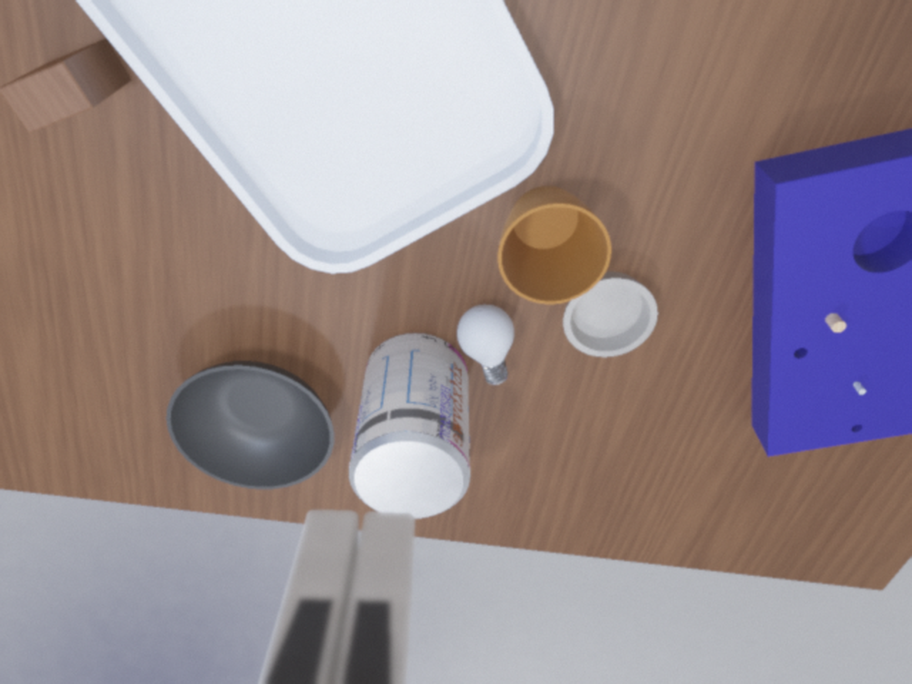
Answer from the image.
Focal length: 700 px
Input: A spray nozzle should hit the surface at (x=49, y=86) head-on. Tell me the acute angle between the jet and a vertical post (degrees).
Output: 0 degrees
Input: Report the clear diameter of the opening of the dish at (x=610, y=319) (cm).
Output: 5 centimetres
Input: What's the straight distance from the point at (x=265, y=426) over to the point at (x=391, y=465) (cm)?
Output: 16 centimetres
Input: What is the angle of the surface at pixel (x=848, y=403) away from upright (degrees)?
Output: 90 degrees
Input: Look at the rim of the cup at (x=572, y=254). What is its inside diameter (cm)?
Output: 6 centimetres
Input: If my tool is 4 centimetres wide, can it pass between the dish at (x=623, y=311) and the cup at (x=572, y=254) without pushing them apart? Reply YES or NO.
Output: NO
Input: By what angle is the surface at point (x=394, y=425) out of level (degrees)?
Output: 89 degrees
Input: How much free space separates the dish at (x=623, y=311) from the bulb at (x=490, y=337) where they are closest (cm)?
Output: 3 centimetres
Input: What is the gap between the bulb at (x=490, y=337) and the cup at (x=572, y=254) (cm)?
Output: 4 centimetres
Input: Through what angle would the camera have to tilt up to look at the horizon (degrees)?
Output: 55 degrees
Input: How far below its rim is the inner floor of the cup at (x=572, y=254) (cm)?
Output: 5 centimetres
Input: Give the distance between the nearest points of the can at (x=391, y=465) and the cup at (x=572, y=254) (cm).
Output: 8 centimetres
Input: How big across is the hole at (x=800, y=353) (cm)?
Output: 1 centimetre
